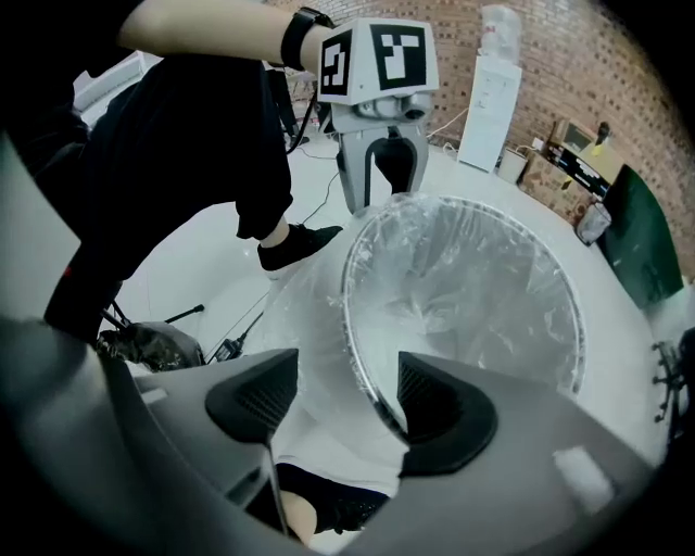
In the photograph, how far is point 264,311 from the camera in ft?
1.318

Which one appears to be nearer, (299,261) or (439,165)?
(299,261)

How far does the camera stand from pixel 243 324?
0.386 m

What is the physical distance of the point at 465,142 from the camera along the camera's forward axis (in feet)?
2.856

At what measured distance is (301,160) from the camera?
108.5 cm

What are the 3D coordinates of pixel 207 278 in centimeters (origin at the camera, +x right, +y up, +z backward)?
(-49.6, -2.3, -47.8)

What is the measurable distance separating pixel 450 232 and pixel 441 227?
0.017 metres

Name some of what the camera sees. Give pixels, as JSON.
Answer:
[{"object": "trash bag", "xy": [457, 282]}]

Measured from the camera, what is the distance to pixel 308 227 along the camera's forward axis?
1.952 feet

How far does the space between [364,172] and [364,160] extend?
0.012m

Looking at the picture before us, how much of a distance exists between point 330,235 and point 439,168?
3.165 ft

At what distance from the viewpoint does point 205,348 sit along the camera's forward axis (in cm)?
34.6

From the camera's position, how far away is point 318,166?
959 mm

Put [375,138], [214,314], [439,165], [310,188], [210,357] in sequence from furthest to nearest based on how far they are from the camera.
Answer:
[439,165]
[310,188]
[214,314]
[210,357]
[375,138]

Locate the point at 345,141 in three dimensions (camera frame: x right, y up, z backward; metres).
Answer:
(-0.002, 0.122, -0.129)

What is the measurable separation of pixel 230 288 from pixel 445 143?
2007mm

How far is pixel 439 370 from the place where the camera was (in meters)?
0.073

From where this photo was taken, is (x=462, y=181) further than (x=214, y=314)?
Yes
